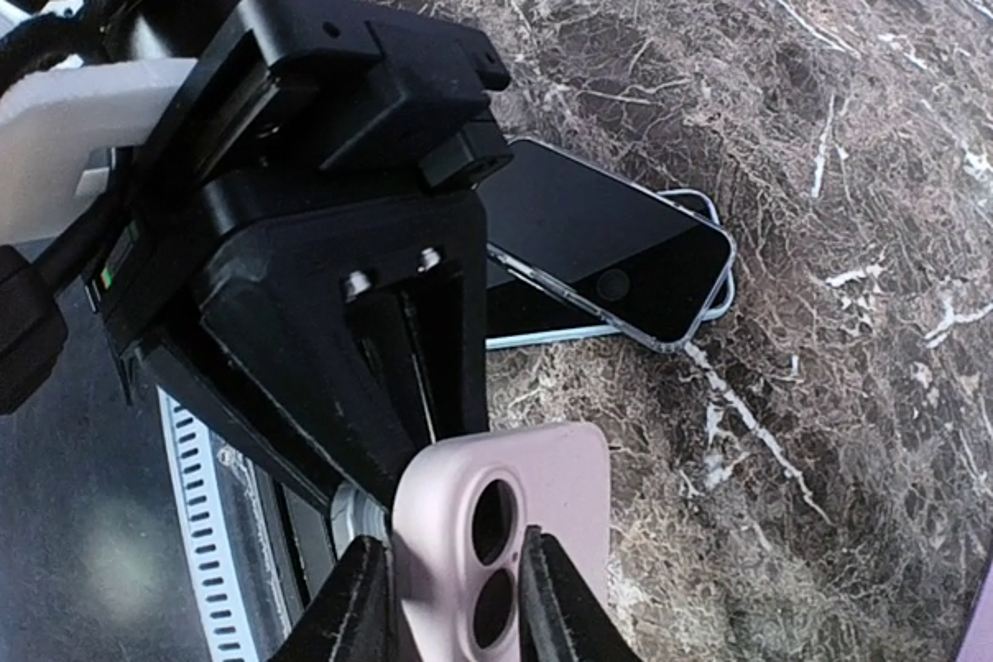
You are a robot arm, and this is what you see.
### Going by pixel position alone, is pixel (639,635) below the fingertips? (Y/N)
Y

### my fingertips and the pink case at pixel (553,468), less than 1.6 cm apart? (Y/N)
N

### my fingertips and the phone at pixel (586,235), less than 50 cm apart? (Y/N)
Y

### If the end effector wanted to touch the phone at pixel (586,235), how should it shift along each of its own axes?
7.1 cm right, 2.1 cm down, 21.4 cm forward

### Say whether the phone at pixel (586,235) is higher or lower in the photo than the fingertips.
higher

